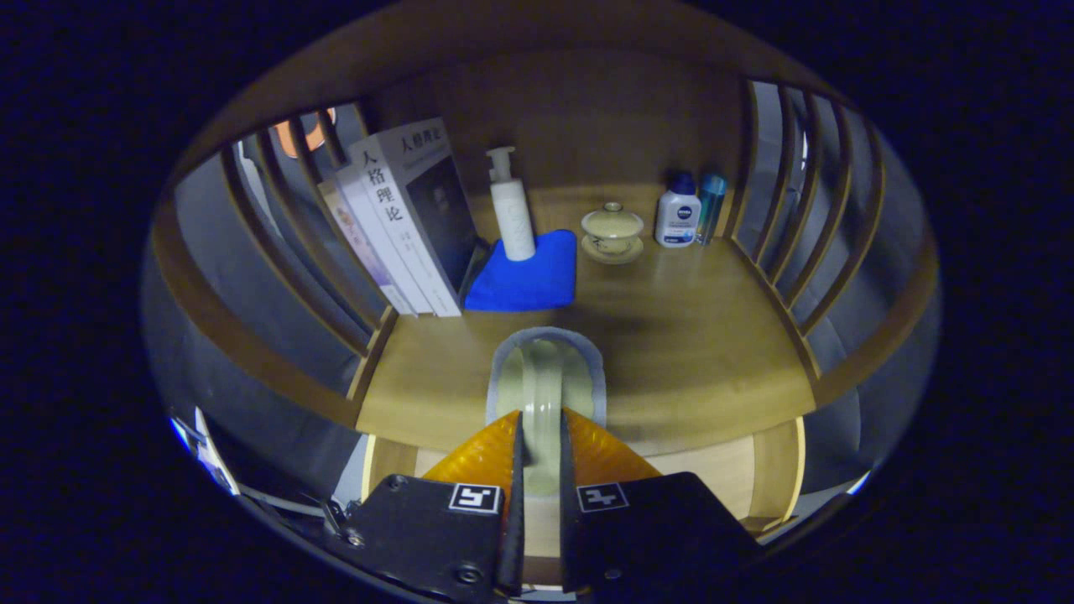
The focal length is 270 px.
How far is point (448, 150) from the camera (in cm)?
27.6
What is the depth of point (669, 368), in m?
0.240
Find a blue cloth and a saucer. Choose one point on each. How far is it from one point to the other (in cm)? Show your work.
Blue cloth: pixel (531, 283), depth ≈ 32.2 cm
Saucer: pixel (613, 258), depth ≈ 34.5 cm
Gap across the image ≈ 11.5 cm
Depth gap = 34.5 - 32.2 = 2.3 cm
Straight-line distance = sqrt(gap across the image^2 + depth gap^2) = sqrt(11.5^2 + 2.3^2) = 11.7 cm
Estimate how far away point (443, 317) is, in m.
0.327
